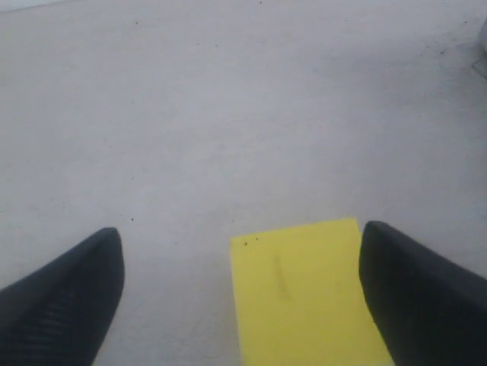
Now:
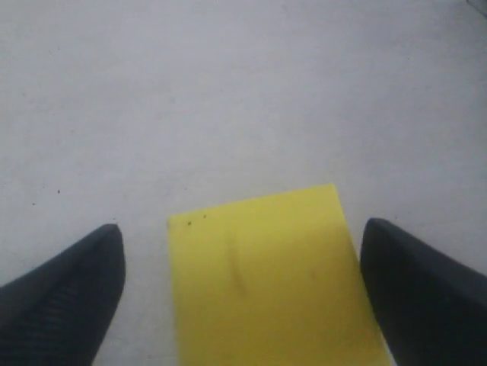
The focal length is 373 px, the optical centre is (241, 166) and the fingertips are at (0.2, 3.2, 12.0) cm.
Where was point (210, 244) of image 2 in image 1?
[262, 260]
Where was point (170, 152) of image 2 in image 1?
[222, 189]
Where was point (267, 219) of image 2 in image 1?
[304, 243]
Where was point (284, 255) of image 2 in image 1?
[317, 270]
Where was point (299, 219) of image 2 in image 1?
[329, 244]
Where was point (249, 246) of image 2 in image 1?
[291, 263]
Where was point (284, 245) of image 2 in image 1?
[317, 263]
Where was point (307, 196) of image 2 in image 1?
[335, 226]
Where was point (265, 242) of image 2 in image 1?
[303, 260]
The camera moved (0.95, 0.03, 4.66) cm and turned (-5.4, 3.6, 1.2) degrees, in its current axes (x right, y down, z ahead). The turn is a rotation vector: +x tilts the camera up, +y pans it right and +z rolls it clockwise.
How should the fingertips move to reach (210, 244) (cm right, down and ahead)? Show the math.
Same point in image 1: (262, 260)
Lens distortion: small
With the camera's turn undone = (262, 260) rotated by (5.4, -3.6, -1.2) degrees = (240, 223)
Parallax in x = 240 − 210 = 30 px
Pixels from centre = 240 − 241 = -1 px
Depth = (focal length × move right − pixels from centre × move ahead) / parallax = (373 × 0.95 − (-1) × 4.66) / 30 = (354.35 − (-4.66)) / 30 = 359.01 / 30 = 12.0 cm
Right of the camera = (x − centre x) × depth / focal length = (210 − 241) × 12.0 / 373 = -1.0 cm
Down from the camera = (y − centre y) × depth / focal length = (244 − 166) × 12.0 / 373 = 2.5 cm
Offset = (right, down, depth) − fingertips = (-1.0, 2.5, 12.0) − (0.2, 3.2, 12.0) = (-1.2, -0.7, 0.0) cm
Would the fingertips close on that exact spot? yes
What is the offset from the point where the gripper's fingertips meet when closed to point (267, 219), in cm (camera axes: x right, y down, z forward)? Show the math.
Same point in image 1: (304, 243)
Lens distortion: small
With the camera's turn undone = (304, 243) rotated by (5.4, -3.6, -1.2) degrees = (281, 205)
Parallax in x = 281 − 267 = 14 px
Pixels from centre = 281 − 241 = 40 px
Depth = (focal length × move right − pixels from centre × move ahead) / parallax = (373 × 0.95 − 40 × 4.66) / 14 = (354.35 − 186.4) / 14 = 167.95 / 14 = 12.0 cm
Right of the camera = (x − centre x) × depth / focal length = (267 − 241) × 12.0 / 373 = 0.8 cm
Down from the camera = (y − centre y) × depth / focal length = (219 − 166) × 12.0 / 373 = 1.7 cm
Offset = (right, down, depth) − fingertips = (0.8, 1.7, 12.0) − (0.2, 3.2, 12.0) = (0.6, -1.5, 0.0) cm
Would the fingertips close on that exact spot? maybe
